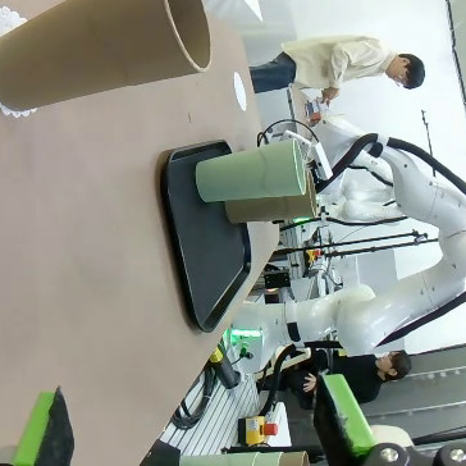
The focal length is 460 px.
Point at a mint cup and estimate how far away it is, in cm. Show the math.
Location: (270, 169)
Opposite edges: (197, 175), (302, 167)
Size in pixels = √((302 - 197)² + (175 - 167)²) = 105 px
Physical size ≈ 16.1 cm
Depth = focal length · physical size / size in pixels = 460 · 16.1 / 105 = 70.5 cm
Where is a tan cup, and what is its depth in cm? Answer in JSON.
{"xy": [136, 31], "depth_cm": 26.4}
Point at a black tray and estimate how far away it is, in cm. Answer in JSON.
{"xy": [213, 246], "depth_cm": 73.7}
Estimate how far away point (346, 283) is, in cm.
282.2
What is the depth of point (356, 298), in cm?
110.0
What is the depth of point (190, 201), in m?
0.672
